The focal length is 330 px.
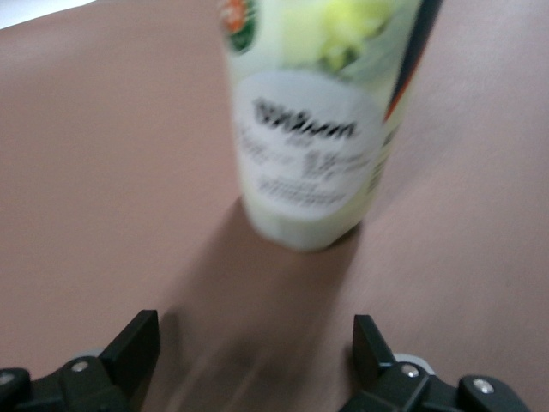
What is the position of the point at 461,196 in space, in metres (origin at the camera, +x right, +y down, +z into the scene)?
(0.115, -0.009, 0.207)

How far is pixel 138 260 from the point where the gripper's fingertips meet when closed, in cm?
7.3

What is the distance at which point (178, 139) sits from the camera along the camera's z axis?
23.5cm

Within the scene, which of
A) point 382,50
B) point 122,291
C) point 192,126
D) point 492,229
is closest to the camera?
point 382,50

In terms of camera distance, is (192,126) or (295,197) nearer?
(295,197)

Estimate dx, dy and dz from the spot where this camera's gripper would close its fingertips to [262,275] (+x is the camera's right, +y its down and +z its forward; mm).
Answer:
(3, -29, 6)

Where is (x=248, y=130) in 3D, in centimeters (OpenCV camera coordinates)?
(-1.1, -3.0, 12.7)

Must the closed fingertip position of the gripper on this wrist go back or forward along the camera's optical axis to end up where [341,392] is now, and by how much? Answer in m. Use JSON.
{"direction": "back", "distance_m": 0.027}

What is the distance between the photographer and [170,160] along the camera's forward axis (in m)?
0.222

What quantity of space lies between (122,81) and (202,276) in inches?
8.03

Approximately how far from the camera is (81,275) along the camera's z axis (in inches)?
6.65

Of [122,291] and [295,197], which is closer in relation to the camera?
[295,197]

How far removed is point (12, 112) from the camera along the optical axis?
0.251 meters

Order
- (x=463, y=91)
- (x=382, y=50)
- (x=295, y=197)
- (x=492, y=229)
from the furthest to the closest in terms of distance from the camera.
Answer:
(x=463, y=91), (x=492, y=229), (x=295, y=197), (x=382, y=50)

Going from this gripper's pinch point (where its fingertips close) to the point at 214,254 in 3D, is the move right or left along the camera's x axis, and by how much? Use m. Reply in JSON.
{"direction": "left", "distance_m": 0.023}

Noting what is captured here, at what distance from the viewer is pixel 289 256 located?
0.178 meters

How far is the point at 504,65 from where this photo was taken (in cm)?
31.2

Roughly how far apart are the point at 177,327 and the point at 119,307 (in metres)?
0.031

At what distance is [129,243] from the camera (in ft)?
0.596

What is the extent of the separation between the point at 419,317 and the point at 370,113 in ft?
0.333

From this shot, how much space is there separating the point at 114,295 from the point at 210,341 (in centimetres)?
5.4

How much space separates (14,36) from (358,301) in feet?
1.305

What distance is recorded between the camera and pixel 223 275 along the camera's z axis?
0.559 ft

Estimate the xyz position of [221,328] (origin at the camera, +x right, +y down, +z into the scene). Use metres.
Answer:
(-0.026, 0.055, 0.153)

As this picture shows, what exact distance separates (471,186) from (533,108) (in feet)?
0.399

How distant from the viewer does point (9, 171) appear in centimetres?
21.4

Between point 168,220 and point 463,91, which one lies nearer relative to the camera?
point 168,220
